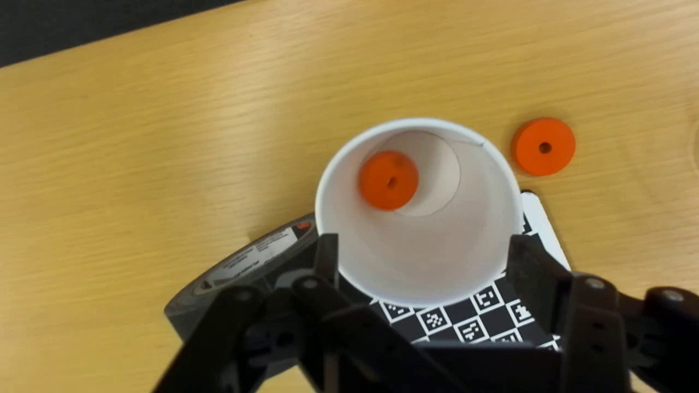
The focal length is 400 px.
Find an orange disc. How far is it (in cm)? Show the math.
Position in the image: (383, 191)
Endpoints: (388, 150), (388, 210)
Size in pixels = 210 − 150 = 60 px
True size ≈ 3.8 cm
Depth = focal length × true size / size in pixels = 400 × 3.8 / 60 = 25.3 cm
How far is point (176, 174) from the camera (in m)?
0.30
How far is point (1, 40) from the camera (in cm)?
59.1
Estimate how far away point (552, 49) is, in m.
0.24
